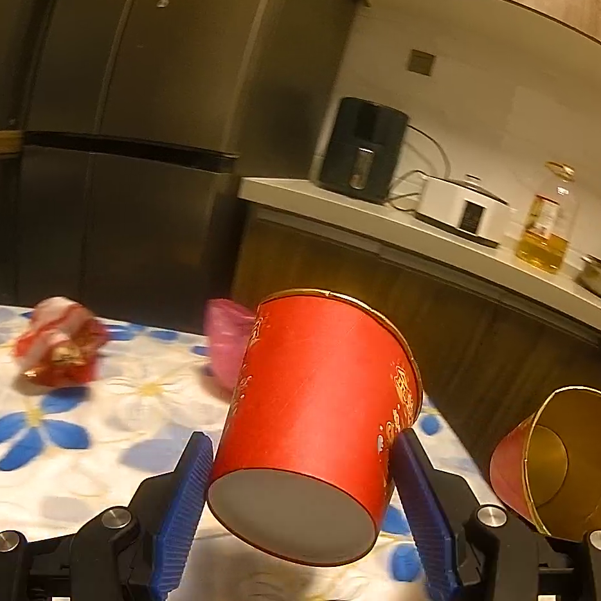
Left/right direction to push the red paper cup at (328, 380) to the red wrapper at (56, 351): left.
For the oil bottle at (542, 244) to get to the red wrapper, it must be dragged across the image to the left.
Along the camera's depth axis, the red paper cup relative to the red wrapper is closer.
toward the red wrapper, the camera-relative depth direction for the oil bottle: closer
